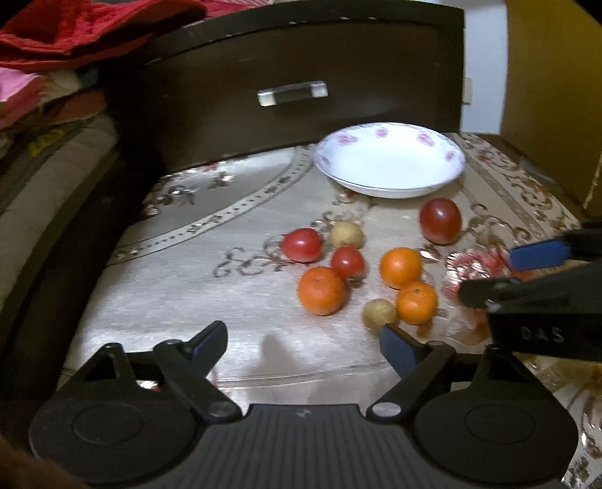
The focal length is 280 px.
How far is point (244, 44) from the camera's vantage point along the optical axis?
0.278m

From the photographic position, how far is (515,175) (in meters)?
0.285

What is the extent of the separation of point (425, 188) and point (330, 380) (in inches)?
7.44

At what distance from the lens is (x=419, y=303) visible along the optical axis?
0.173m

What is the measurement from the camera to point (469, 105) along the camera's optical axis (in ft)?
2.230

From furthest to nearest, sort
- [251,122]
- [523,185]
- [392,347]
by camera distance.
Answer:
[251,122], [523,185], [392,347]

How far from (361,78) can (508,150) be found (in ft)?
2.438

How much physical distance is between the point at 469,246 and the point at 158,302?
0.288 metres

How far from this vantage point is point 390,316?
0.173 meters

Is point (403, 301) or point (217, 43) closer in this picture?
point (403, 301)

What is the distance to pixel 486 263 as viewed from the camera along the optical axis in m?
0.206

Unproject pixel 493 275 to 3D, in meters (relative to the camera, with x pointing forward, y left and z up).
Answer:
(0.195, -0.159, -0.013)

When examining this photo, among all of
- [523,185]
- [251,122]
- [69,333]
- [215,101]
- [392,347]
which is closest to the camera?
[392,347]

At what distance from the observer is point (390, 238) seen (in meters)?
0.248

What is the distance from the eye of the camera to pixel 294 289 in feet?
0.738

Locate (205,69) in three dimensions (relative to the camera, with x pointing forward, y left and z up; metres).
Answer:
(0.296, 0.131, 0.257)

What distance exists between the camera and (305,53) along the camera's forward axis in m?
0.295

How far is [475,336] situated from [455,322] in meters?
0.019

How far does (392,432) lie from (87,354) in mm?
266

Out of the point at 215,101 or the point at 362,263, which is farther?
the point at 215,101

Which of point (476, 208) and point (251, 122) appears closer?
point (476, 208)

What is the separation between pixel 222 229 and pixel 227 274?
70 millimetres

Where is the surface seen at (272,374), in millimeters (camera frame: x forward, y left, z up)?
(175, 21, -75)
